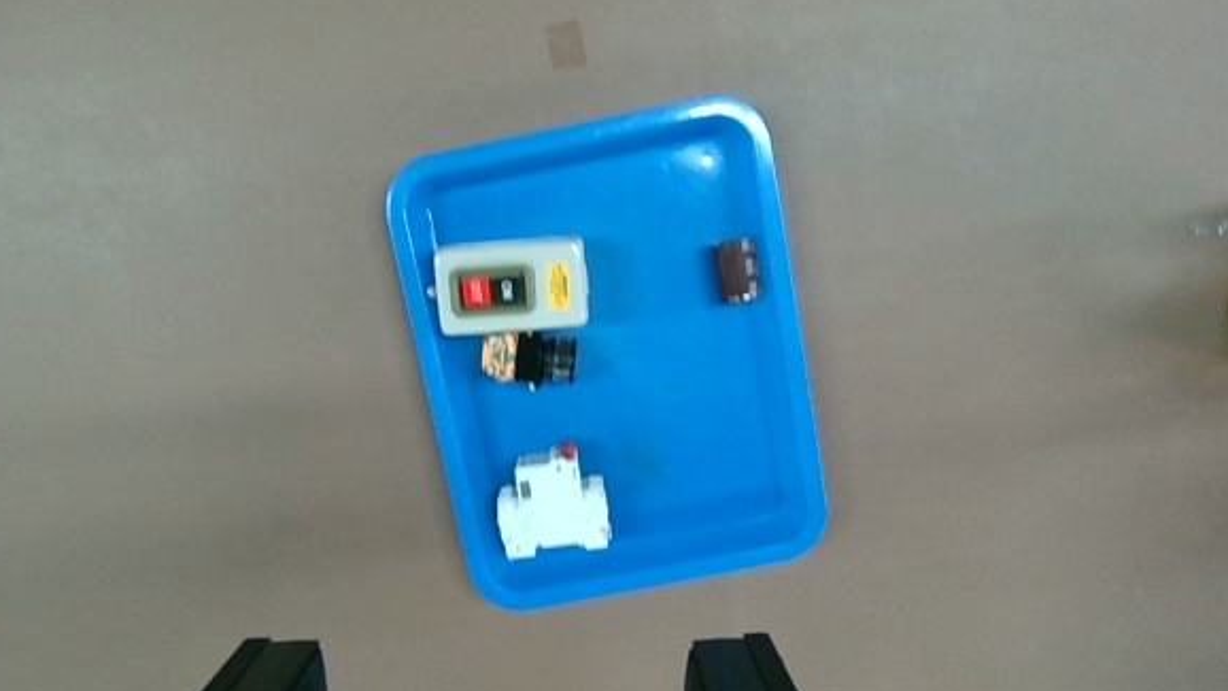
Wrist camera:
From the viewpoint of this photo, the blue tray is 61 centimeters away.
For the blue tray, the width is 26 centimeters.
